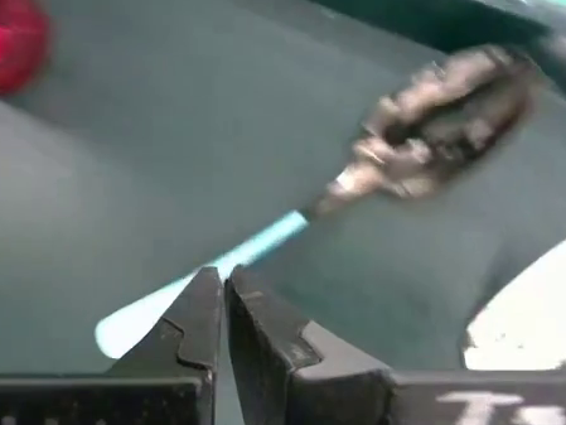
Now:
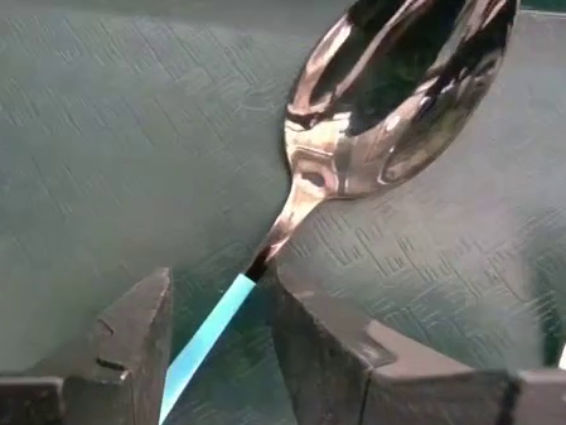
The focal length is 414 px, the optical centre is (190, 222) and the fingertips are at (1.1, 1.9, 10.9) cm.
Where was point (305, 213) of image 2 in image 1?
[355, 192]
